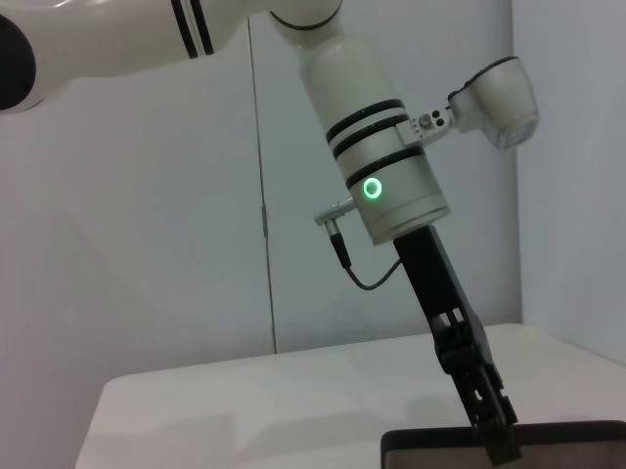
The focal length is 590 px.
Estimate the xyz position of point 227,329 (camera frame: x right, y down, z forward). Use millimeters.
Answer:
(-127, 129, 818)

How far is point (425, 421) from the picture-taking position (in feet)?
1.889

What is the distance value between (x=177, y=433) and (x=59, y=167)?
1.230 ft

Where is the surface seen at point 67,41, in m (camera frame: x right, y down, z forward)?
(-0.153, -0.118, 0.362)

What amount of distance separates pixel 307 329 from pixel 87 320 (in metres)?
0.294

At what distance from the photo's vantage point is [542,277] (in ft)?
2.745

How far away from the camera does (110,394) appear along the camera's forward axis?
2.305ft

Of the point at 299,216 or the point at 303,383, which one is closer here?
the point at 303,383

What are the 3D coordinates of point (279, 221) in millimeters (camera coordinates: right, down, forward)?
(-55, -21, 816)

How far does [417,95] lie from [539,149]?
18.3cm

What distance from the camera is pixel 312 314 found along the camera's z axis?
84.2cm

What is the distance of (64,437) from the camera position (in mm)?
789

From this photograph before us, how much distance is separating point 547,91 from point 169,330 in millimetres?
594

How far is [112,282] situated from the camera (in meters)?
0.780

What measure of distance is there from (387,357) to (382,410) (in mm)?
173

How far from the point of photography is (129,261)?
78.1cm

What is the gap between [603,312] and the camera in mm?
725

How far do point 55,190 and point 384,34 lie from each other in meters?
0.479

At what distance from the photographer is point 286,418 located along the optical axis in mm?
601

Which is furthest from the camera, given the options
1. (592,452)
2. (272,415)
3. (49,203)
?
(49,203)

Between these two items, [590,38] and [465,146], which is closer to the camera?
[590,38]

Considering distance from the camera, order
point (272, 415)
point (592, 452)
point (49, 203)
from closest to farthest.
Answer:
1. point (592, 452)
2. point (272, 415)
3. point (49, 203)

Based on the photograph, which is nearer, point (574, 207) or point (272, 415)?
point (272, 415)
